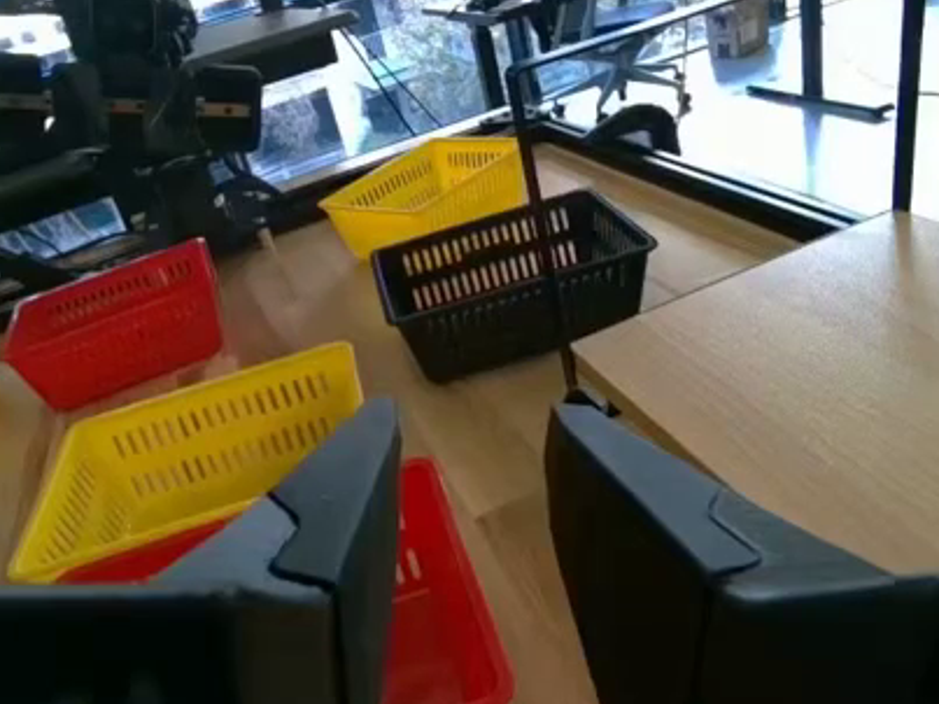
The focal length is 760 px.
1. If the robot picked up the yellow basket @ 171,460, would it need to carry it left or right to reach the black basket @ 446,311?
right
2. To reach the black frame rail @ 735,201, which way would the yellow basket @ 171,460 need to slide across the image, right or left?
right
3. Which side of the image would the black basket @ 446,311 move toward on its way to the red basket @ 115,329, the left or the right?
left
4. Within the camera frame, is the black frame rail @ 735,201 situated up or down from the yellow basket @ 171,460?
up
